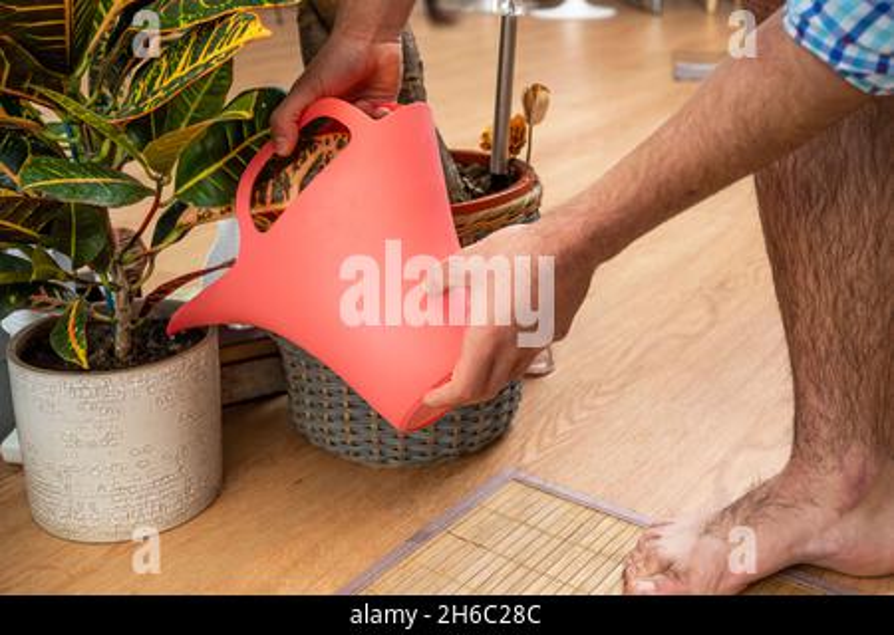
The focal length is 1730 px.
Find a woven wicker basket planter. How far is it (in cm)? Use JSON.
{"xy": [360, 421], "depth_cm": 151.0}
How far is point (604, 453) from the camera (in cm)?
156.4
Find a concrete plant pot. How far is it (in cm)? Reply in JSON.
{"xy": [118, 441], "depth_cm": 137.3}
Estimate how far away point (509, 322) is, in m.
1.206
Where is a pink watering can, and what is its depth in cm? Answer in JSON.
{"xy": [338, 235], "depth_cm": 133.0}
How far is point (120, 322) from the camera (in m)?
1.404
